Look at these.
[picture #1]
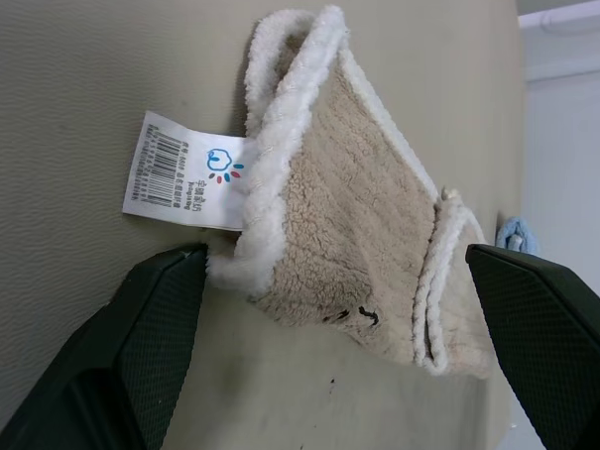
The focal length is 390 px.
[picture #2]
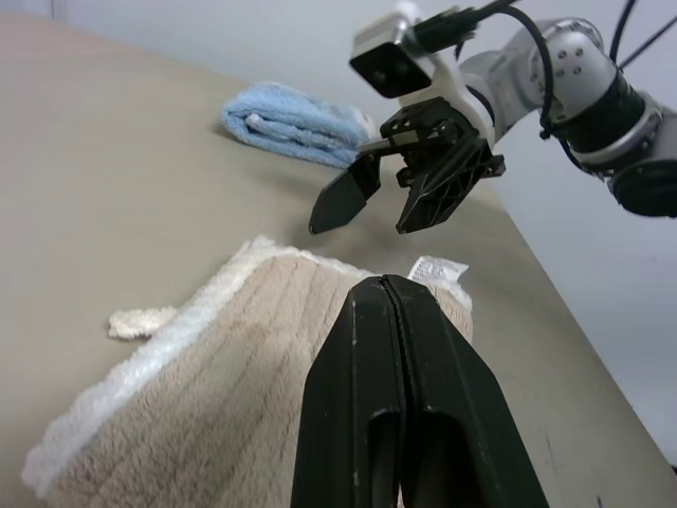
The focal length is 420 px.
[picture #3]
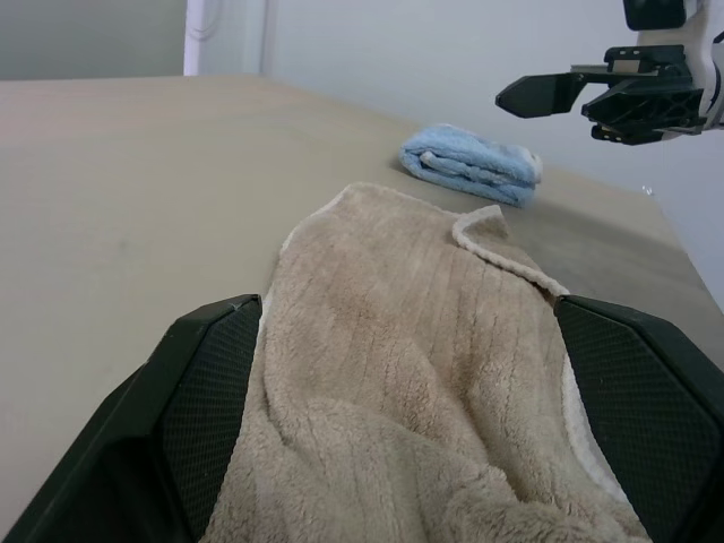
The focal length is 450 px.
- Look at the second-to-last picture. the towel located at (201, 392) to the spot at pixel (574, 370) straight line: 8.8 inches.
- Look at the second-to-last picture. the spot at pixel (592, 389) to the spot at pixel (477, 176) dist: 5.7 inches.
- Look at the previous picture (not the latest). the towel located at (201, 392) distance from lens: 5.6 inches.
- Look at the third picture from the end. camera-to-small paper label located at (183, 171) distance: 3.8 inches.
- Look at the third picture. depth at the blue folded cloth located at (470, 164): 18.3 inches.
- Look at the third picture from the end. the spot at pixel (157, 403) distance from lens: 2.8 inches.
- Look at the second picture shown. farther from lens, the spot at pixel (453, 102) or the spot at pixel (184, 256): The spot at pixel (453, 102).
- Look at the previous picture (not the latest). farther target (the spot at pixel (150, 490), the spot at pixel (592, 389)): The spot at pixel (592, 389).
